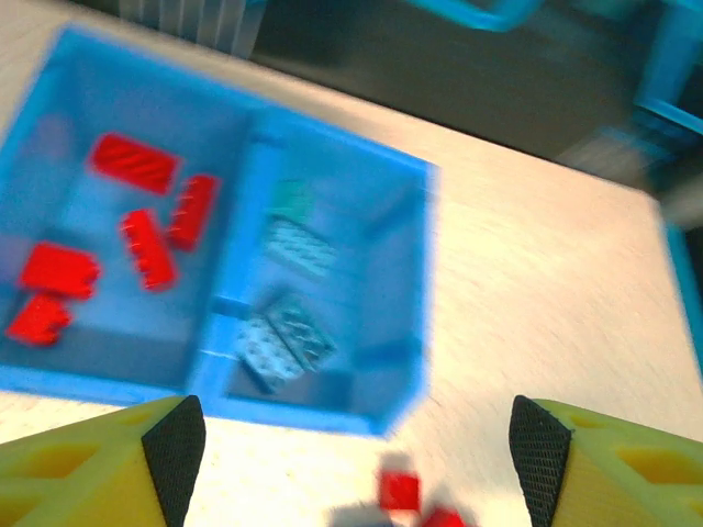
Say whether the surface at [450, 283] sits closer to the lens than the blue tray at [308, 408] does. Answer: no
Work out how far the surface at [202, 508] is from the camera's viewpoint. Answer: 330 mm
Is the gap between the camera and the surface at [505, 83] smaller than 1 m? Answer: yes
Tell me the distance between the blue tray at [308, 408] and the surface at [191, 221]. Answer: 184 mm
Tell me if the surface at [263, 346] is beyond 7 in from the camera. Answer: yes
